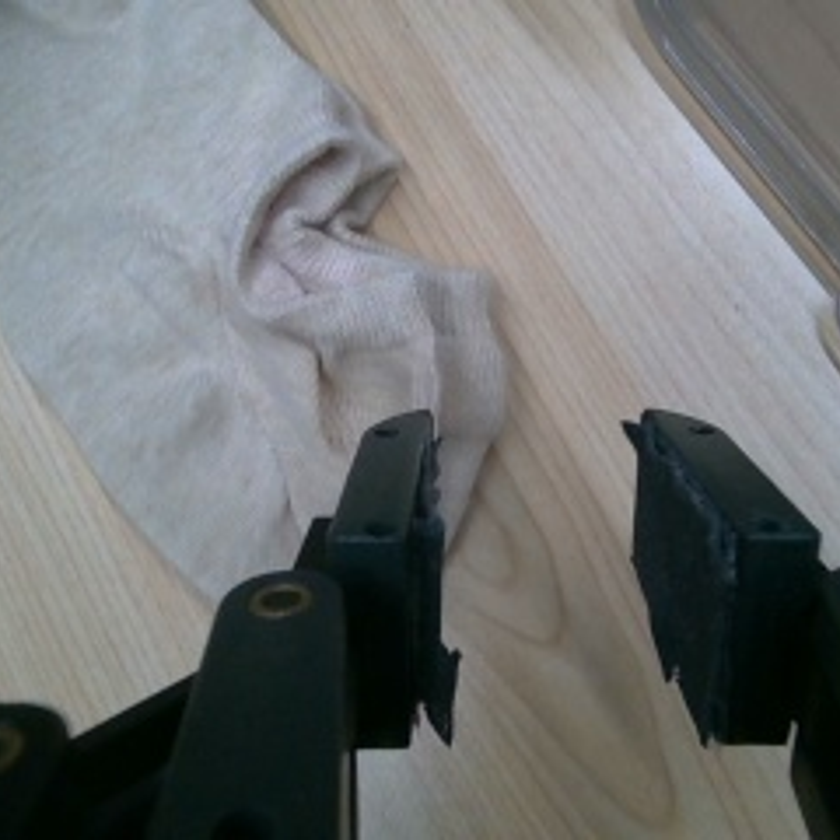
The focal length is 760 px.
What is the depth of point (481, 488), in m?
0.15
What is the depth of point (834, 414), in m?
0.14
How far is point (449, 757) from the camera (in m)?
0.14
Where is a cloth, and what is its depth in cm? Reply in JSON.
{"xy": [166, 169], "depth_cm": 16.7}
